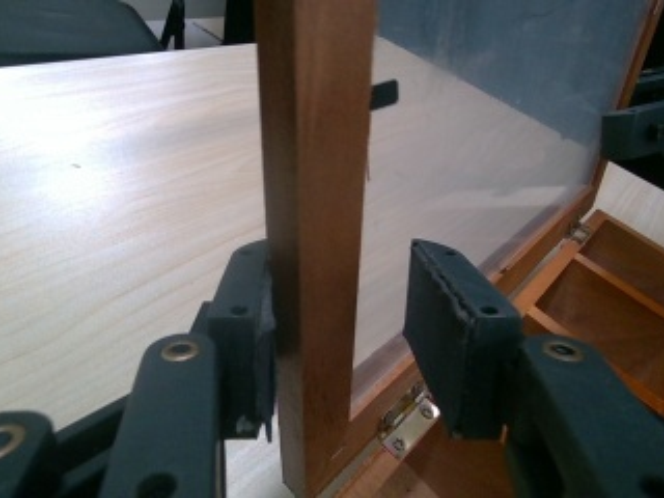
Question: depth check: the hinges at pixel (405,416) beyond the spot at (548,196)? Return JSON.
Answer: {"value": false}

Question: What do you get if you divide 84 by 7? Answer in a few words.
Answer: It's 12.

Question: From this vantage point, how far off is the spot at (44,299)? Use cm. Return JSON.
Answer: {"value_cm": 18.9}

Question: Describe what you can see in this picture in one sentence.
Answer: My dark gripper fingers are on either side of the edge of an open, hinged lid with a clear panel, attached to a brown wooden box with compartments on a pale wood-grain table.

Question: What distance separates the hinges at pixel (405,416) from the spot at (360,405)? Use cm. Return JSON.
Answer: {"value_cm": 2.6}

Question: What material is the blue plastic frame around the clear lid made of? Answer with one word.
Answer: Wood

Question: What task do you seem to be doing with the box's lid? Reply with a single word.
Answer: Closing or opening

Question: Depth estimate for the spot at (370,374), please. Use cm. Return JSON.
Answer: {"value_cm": 12.1}

